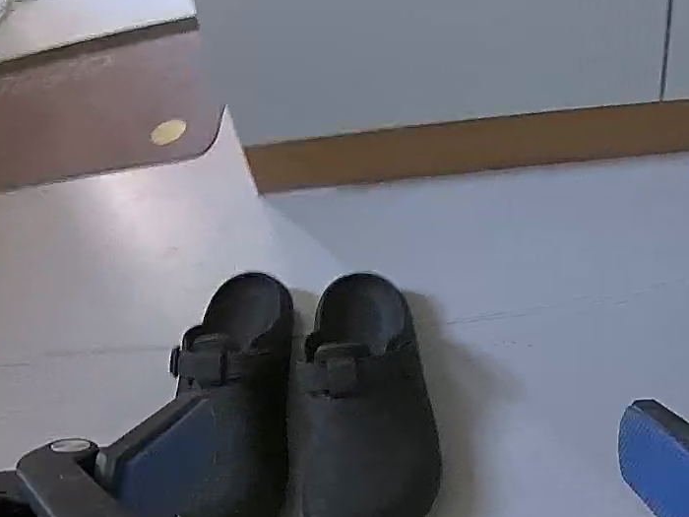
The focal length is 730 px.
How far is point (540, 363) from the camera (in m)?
0.69
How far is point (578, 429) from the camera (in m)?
0.63
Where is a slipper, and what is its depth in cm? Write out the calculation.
Pixel: (368, 423)
Edge pixels: (298, 418), (432, 411)
Apparent span = sqrt((432 - 298)^2 + (418 - 411)^2) = 134 px
Actual span ≈ 11.6 cm
Distance from the camera = focal length * actual span / apparent span = 730 * 11.6 / 134 = 63.2 cm
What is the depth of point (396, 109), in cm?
80.0
